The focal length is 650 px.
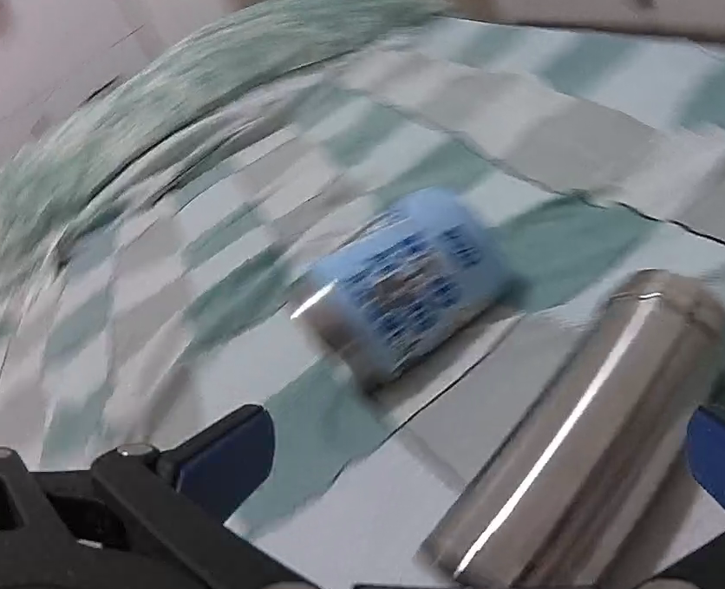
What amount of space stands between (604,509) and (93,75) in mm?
2105

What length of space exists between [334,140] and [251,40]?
378 millimetres

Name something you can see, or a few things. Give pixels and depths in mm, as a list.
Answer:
- steel cup (585, 432): 205 mm

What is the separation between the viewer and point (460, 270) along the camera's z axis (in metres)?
0.341

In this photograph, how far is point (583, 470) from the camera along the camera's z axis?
0.199 meters

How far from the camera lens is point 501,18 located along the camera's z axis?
7.751 feet

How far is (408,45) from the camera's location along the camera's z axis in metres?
0.911

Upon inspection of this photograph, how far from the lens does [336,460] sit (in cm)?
33.3

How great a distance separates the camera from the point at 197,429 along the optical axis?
0.421 metres

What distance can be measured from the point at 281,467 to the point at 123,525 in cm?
27.0

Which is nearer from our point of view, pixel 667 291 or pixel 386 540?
pixel 667 291

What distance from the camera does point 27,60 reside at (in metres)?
1.801

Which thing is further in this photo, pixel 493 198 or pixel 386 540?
pixel 493 198

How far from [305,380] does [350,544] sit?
0.138 metres

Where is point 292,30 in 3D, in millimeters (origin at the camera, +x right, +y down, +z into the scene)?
(-126, -428, 1008)

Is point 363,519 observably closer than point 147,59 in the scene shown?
Yes

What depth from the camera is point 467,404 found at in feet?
1.044

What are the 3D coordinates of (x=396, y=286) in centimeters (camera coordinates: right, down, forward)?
(1.8, -0.4, 33.5)
